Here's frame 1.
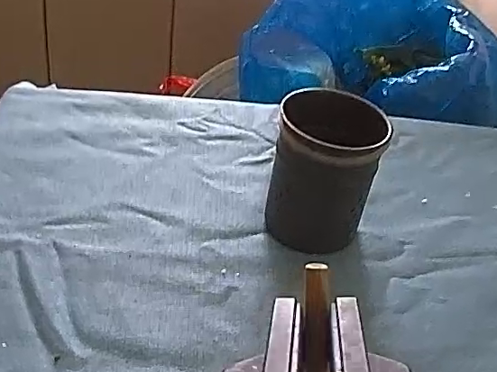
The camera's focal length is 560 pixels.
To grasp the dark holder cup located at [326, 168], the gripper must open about seven centimetres.
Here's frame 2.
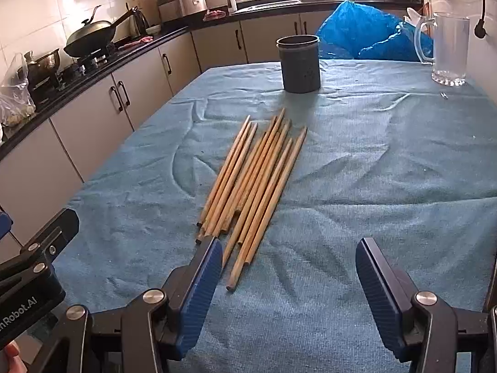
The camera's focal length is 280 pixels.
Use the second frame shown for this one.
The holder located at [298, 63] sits forty-nine centimetres from the camera.
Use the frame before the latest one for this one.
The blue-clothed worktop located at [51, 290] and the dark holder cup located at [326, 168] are twenty-one centimetres apart.
